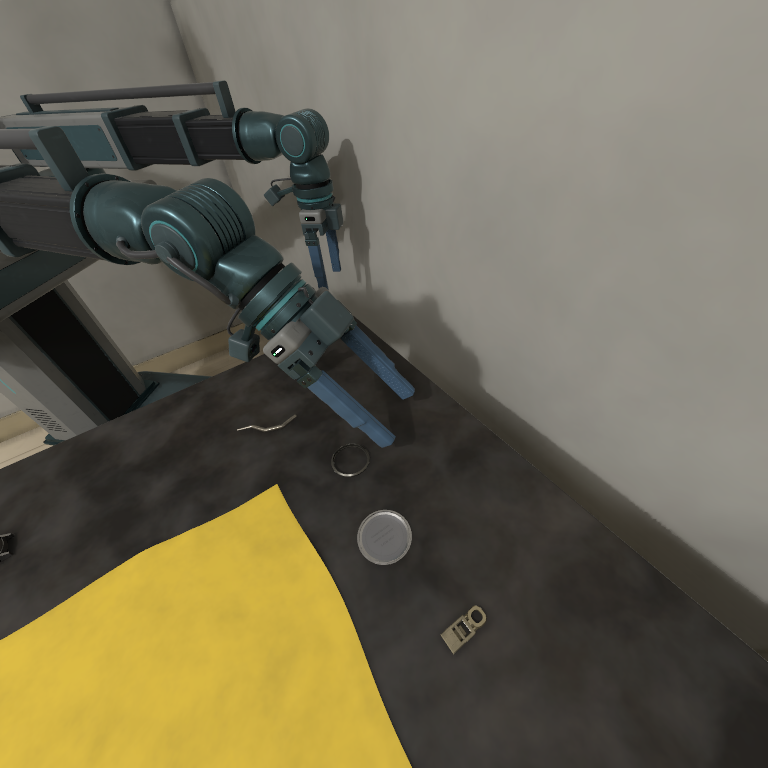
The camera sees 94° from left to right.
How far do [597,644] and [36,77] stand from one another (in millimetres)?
1717

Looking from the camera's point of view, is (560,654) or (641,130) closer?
(560,654)

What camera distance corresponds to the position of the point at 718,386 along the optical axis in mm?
324

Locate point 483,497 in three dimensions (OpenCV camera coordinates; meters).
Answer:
(0.093, 0.106, 0.334)

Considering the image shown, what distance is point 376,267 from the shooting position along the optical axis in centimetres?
74.8

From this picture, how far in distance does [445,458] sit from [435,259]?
0.35m

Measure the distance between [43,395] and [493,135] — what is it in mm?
1163

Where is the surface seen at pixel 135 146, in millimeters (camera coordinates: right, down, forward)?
(-447, -427, 643)

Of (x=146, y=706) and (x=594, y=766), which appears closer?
(x=594, y=766)

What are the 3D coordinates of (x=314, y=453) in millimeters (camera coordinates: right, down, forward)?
(-75, 75, 384)

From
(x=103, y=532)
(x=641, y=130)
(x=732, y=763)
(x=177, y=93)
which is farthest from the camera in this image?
(x=177, y=93)

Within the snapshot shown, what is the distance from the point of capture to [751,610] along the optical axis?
0.39 m

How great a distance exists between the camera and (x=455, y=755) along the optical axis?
0.22 meters

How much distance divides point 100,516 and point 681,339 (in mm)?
579

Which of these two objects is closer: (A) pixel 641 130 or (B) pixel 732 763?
(B) pixel 732 763

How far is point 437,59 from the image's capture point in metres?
0.41

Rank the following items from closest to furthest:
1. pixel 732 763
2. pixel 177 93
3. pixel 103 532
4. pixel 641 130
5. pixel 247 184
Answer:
pixel 732 763 < pixel 641 130 < pixel 103 532 < pixel 177 93 < pixel 247 184

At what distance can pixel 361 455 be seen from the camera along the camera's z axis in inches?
14.87

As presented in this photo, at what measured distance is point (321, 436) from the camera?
15.73 inches

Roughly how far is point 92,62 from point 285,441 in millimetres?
1415

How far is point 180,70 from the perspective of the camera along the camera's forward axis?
1.16 meters

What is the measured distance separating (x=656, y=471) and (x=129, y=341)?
1.81 m

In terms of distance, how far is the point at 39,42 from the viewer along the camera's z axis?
3.217ft
